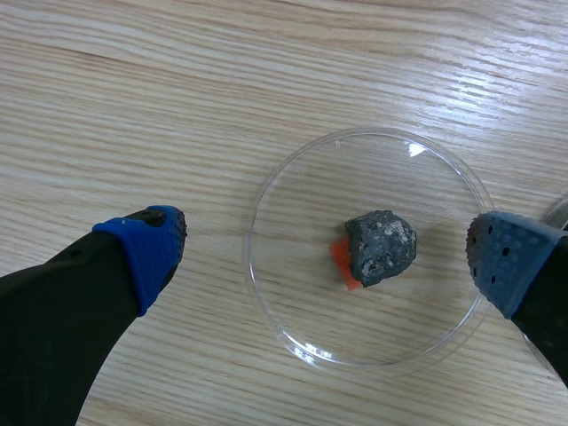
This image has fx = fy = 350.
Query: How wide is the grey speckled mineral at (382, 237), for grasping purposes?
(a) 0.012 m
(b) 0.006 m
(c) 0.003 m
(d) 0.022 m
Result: d
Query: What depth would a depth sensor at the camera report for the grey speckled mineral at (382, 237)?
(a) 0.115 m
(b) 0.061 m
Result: a
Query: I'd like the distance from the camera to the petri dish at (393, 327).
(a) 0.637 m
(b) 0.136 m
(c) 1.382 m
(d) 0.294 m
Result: b
